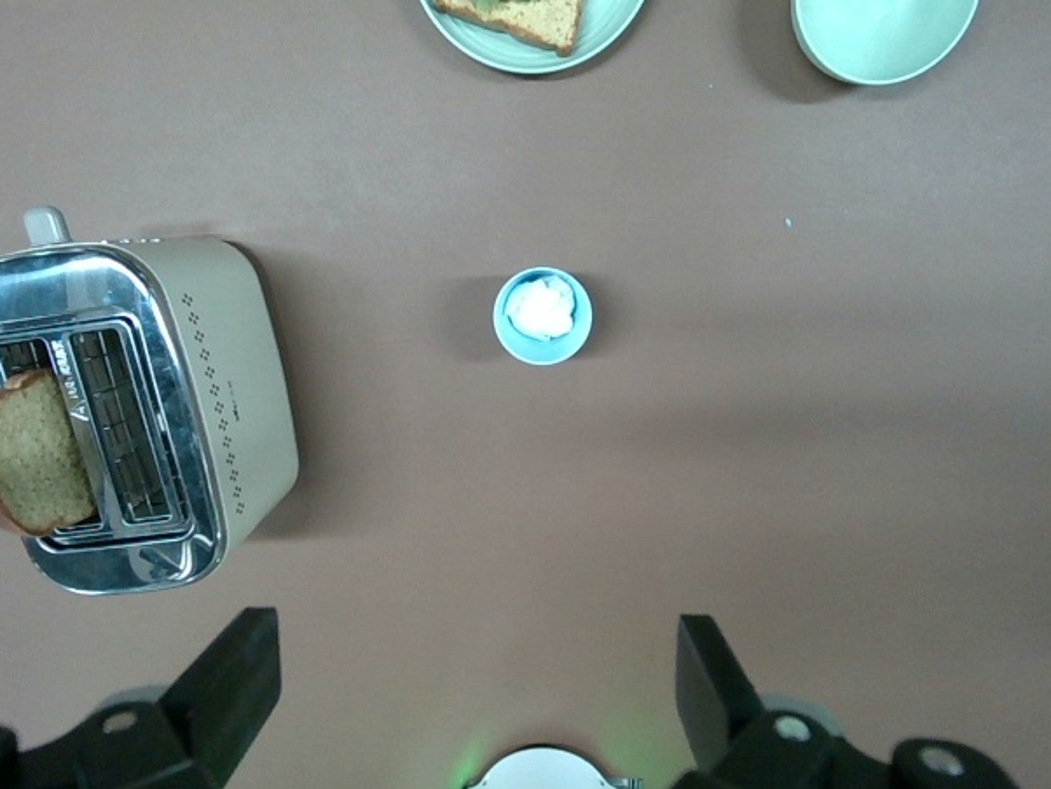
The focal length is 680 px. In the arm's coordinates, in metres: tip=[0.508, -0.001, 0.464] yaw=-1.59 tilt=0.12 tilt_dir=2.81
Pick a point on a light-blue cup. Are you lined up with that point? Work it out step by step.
Light-blue cup: pixel (529, 351)
Where the gripper would land: (529, 360)
Offset right in the image ≈ 0.003 m
Offset up in the image ≈ 0.014 m
Image right, in the arm's axes = (cos(yaw), sin(yaw)) = (cos(-1.59), sin(-1.59)) = (-0.019, -1.000)
Image up, in the arm's axes = (-sin(yaw), cos(yaw)) = (1.000, -0.019)
Move = offset right * image right + offset up * image up = 0.003 * (-0.019, -1.000) + 0.014 * (1.000, -0.019) = (0.014, -0.003) m
New position = tip + move = (0.508, -0.001) + (0.014, -0.003) = (0.522, -0.004) m
Length of the move = sqrt(0.014^2 + (-0.003)^2) = 0.014 m
Lined up (within 0.02 m)? 0.014 < 0.02, so yes
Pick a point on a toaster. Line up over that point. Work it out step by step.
Toaster: pixel (154, 336)
Where the gripper would land: (529, 360)
Offset right in the image ≈ -0.241 m
Offset up in the image ≈ 0.049 m
Image right, in the arm's axes = (cos(yaw), sin(yaw)) = (cos(-1.59), sin(-1.59)) = (-0.019, -1.000)
Image up, in the arm's axes = (-sin(yaw), cos(yaw)) = (1.000, -0.019)
Move = offset right * image right + offset up * image up = -0.241 * (-0.019, -1.000) + 0.049 * (1.000, -0.019) = (0.054, 0.240) m
New position = tip + move = (0.508, -0.001) + (0.054, 0.240) = (0.562, 0.239) m
Length of the move = sqrt(0.054^2 + 0.240^2) = 0.246 m
Lined up before moving (within 0.02 m)? 0.246 >= 0.02, so no
